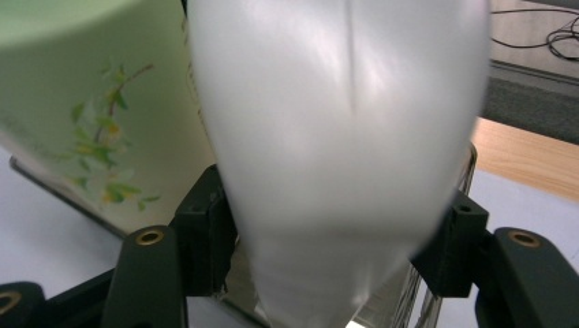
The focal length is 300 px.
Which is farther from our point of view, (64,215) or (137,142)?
(64,215)

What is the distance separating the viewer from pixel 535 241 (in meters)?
0.065

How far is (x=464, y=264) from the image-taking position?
0.075 m

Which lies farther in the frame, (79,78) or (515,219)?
(515,219)

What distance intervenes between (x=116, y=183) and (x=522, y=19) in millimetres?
2091

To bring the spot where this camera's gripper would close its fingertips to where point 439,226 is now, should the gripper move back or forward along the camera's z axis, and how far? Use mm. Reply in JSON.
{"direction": "back", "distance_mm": 33}

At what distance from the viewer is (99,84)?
0.287ft

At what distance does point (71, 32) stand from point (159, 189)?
70mm

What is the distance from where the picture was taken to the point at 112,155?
10.7cm

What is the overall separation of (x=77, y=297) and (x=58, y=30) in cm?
6.5

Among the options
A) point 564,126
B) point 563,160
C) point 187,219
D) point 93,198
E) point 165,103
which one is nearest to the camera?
point 187,219

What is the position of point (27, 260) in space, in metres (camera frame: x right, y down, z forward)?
(-0.203, 0.075, 0.230)

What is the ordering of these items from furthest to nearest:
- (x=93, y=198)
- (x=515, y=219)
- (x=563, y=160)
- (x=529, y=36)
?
(x=529, y=36)
(x=563, y=160)
(x=515, y=219)
(x=93, y=198)

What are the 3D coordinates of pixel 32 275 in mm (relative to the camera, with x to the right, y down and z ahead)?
(-194, 84, 223)

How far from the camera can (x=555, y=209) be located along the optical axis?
237 millimetres

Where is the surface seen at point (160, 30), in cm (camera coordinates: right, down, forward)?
(-4.1, -4.2, 9.4)

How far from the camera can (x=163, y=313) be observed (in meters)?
0.049

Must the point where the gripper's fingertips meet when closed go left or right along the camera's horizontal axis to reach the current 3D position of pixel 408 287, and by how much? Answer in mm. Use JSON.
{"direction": "right", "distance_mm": 70}

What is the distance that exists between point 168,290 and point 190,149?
8.4cm

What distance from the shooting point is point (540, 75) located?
130.0cm

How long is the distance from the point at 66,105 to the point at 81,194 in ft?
0.188

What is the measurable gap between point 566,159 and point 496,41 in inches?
59.72

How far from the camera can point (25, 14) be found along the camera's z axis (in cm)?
7.5

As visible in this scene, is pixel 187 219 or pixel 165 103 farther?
pixel 165 103

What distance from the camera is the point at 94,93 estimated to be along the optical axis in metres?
0.089

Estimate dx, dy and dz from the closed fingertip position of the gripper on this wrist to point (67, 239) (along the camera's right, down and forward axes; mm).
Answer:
(-188, 55, 126)

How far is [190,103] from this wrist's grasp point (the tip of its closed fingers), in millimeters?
57
